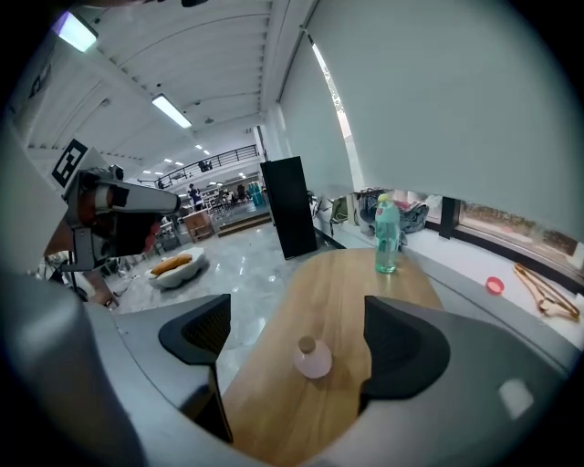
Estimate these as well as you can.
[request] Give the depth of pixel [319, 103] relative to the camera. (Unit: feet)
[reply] The depth of pixel [319, 103] is 3.9 ft.
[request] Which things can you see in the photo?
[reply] A green bottle, a small pale pink object, a wooden surface, a tall black panel, a white bowl with something orange-brown in it, a wooden hanger and a small red round object.
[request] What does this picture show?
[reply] A wide-angle view from a gripper over a wooden surface with a green bottle and a small pale pink object on it, in a large bright room with windows along one side.
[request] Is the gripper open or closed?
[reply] It is open.
